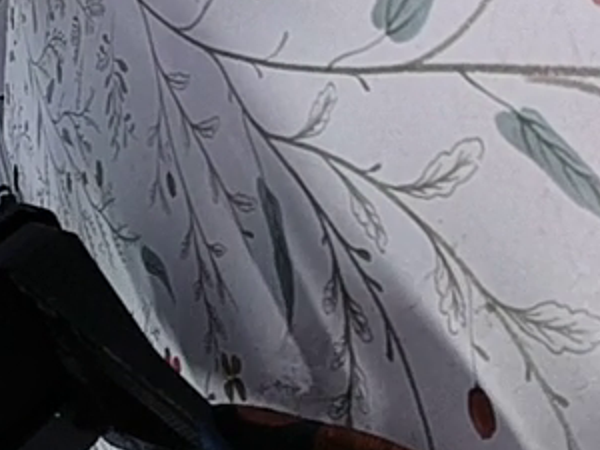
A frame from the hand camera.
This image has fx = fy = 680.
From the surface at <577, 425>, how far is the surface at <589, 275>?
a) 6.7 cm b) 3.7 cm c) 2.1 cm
c

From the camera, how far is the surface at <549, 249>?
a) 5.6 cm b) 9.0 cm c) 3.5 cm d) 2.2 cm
b

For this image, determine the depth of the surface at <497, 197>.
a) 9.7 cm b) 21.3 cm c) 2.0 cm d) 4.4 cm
a

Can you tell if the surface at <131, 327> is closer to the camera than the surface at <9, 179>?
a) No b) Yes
b

